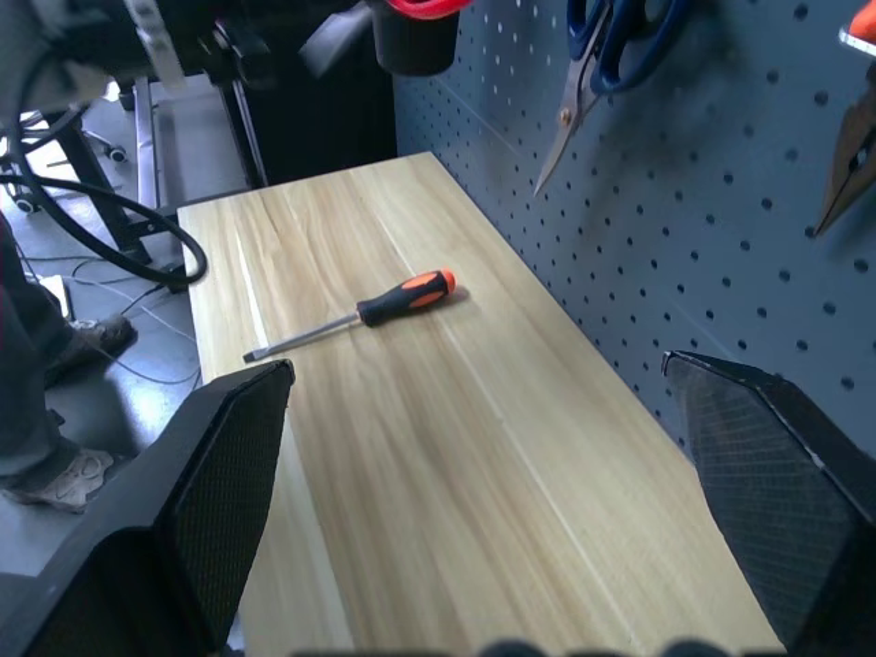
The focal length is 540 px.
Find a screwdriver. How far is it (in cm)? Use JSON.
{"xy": [420, 290], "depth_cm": 44.8}
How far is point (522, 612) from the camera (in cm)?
29.6
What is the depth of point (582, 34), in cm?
28.5
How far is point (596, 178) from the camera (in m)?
0.36
